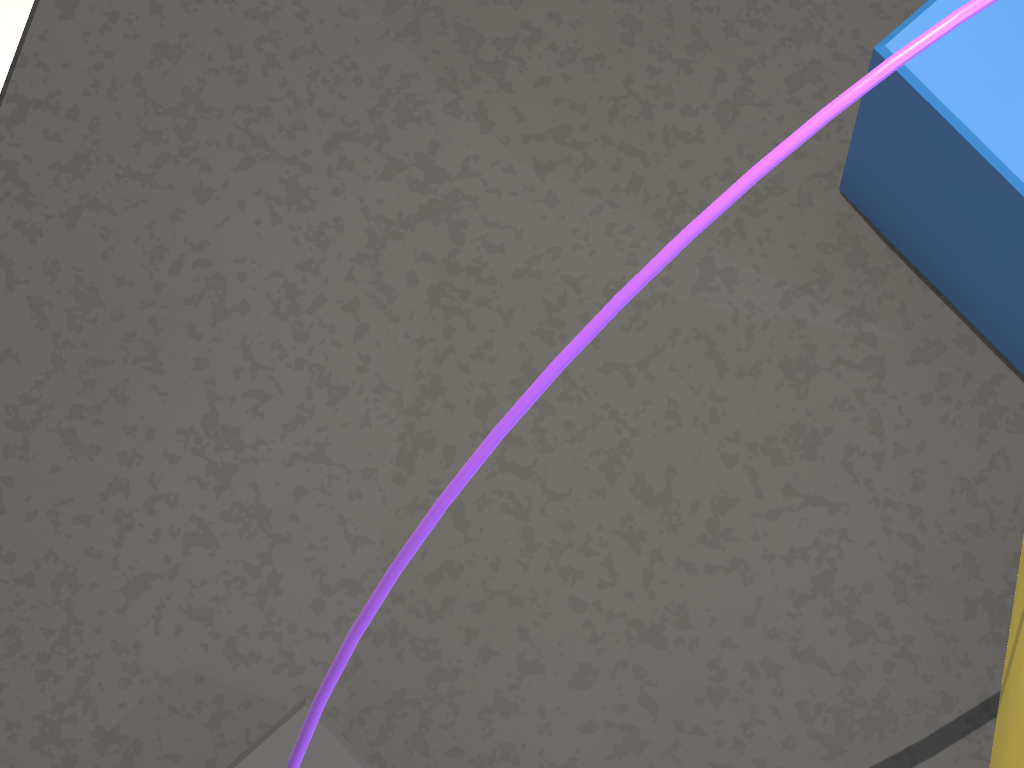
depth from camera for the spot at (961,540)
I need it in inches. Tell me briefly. Maybe 42.2 inches.
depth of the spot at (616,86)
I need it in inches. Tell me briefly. The camera is 43.8 inches from the spot at (616,86).
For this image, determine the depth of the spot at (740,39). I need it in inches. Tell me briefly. Roughly 44.0 inches from the viewpoint.
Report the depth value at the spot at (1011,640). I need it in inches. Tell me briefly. 41.4 inches.
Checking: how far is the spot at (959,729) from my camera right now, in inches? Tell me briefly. About 41.6 inches.
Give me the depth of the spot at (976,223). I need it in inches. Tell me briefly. Maybe 40.4 inches.
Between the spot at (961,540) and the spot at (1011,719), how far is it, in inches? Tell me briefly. Close to 3.0 inches.
